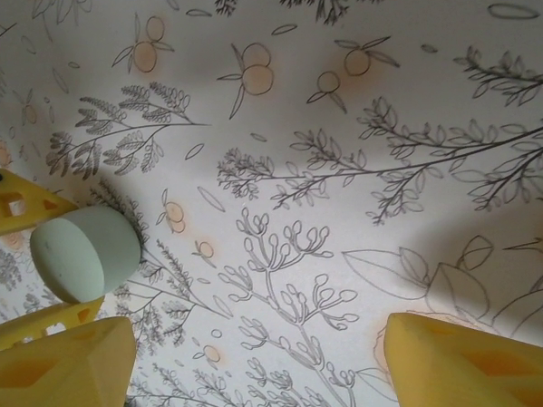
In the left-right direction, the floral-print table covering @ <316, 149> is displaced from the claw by 1.7 centimetres right.
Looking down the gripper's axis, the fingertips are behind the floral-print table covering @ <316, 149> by 3.2 centimetres.
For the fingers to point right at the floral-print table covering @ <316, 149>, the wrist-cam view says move up.
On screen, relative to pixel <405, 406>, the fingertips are higher.
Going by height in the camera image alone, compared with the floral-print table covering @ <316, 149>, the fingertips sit lower.
